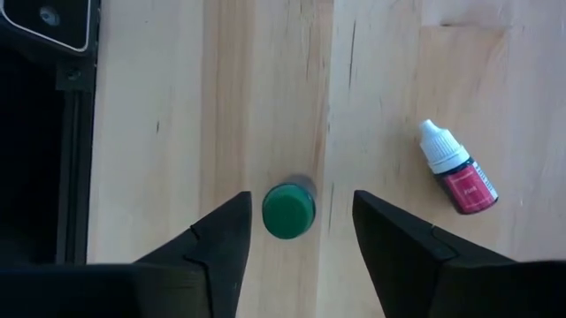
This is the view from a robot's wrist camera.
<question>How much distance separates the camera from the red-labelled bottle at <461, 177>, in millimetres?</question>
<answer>It's about 128mm away.</answer>
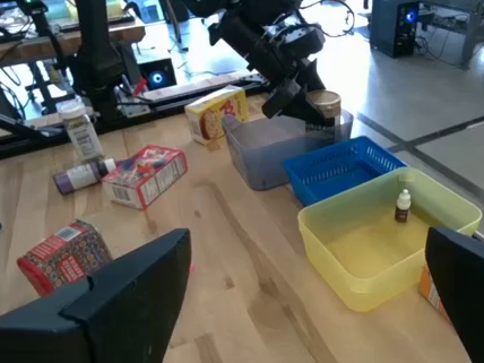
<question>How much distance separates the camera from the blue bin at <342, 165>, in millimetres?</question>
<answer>It's about 592mm away.</answer>
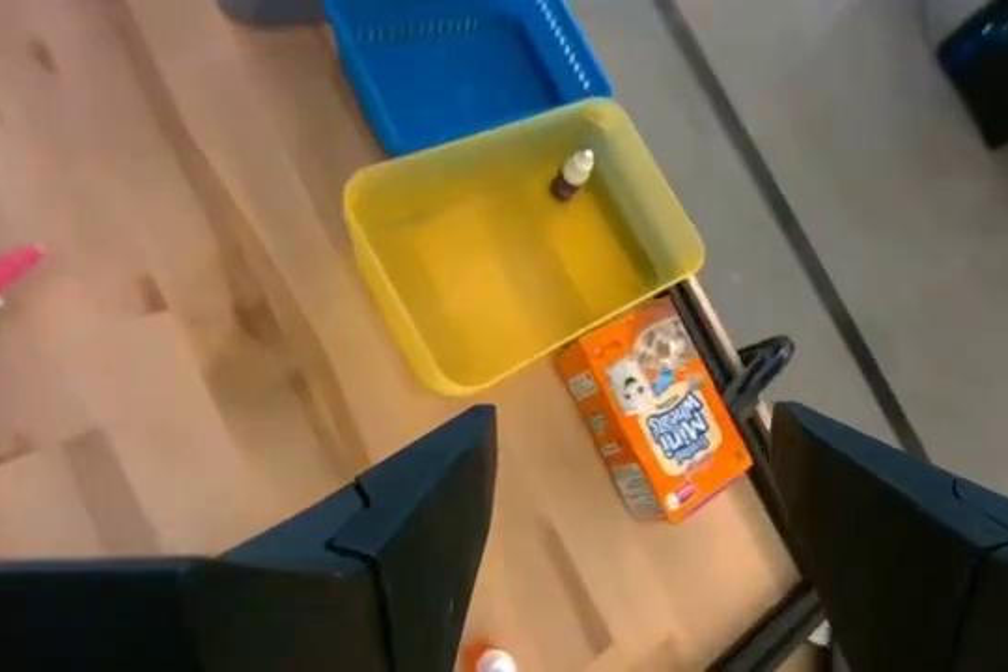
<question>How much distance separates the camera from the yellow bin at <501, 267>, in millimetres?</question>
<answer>It's about 391mm away.</answer>
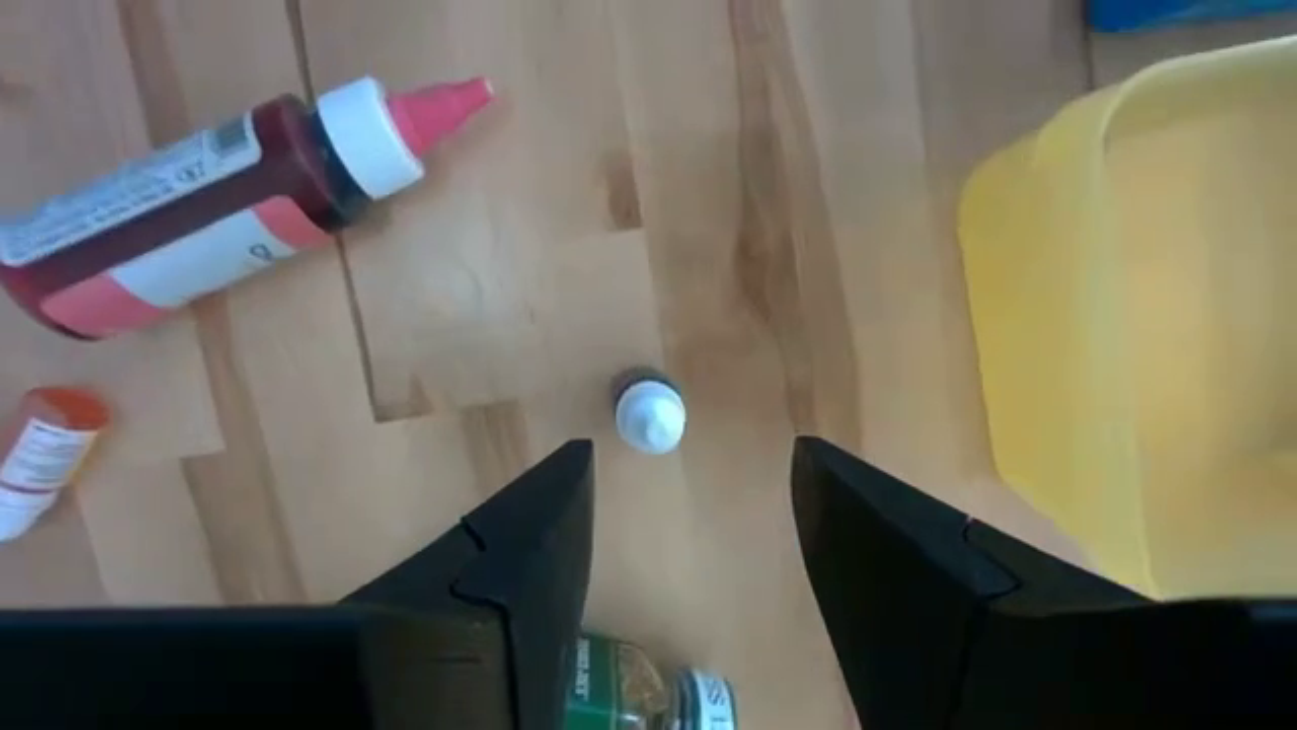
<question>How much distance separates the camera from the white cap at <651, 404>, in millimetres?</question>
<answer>It's about 171mm away.</answer>
